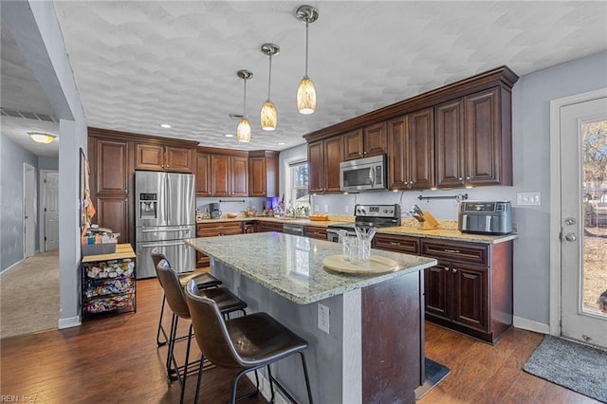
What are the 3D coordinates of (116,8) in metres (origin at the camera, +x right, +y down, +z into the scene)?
(-1.13, -1.17, 1.74)

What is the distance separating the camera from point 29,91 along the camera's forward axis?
9.34ft

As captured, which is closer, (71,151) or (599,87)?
(599,87)

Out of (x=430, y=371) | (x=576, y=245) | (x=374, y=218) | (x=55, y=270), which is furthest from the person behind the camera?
(x=55, y=270)

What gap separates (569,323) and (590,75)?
6.90ft

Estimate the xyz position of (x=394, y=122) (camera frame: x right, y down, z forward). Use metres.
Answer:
(1.11, -0.97, 3.55)

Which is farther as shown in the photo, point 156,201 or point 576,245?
point 156,201

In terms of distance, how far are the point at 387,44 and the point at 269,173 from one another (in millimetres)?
4371

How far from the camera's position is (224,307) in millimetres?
1798

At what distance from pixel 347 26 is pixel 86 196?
357 cm

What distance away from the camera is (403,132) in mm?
3449

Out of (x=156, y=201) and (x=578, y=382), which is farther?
(x=156, y=201)

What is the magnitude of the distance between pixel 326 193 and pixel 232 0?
10.9ft

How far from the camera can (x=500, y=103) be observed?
2.65 m

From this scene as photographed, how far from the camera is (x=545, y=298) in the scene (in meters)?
2.62

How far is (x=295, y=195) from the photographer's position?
6.12m

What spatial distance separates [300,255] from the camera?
73.2 inches

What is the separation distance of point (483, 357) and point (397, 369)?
1.18 meters

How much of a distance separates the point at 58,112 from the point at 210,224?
9.85 feet

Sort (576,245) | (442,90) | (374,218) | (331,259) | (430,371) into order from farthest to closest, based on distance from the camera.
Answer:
(374,218)
(442,90)
(576,245)
(430,371)
(331,259)

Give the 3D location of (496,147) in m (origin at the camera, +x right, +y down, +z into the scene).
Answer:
(1.78, -0.50, 2.67)

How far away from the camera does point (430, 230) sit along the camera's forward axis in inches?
122

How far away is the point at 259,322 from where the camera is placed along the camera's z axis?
152cm
